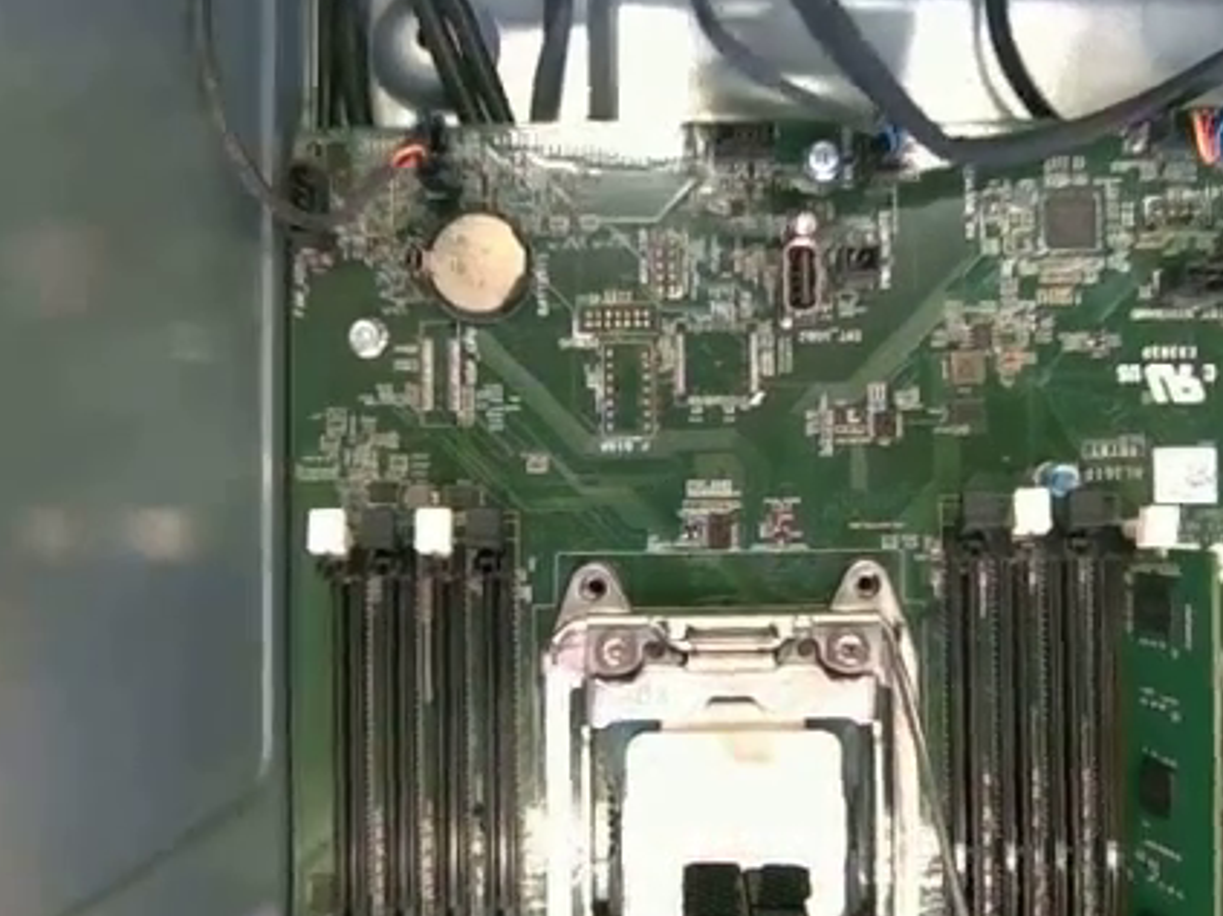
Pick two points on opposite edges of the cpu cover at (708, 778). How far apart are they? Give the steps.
Real span: about 7.5 cm
Endpoints: (547, 787), (917, 768)
Apparent span = sqrt((917 - 547)^2 + (787 - 768)^2) = 370 px
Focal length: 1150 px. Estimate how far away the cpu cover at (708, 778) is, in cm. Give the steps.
Distance = focal length * real span / apparent span = 1150 * 7.5 / 370 = 23.3 cm
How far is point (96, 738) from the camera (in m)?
0.16
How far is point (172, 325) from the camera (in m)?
0.19
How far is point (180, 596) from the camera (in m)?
0.19
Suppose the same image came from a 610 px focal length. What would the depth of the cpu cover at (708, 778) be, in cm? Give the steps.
Distance = focal length * real span / apparent span = 610 * 7.5 / 370 = 12.4 cm
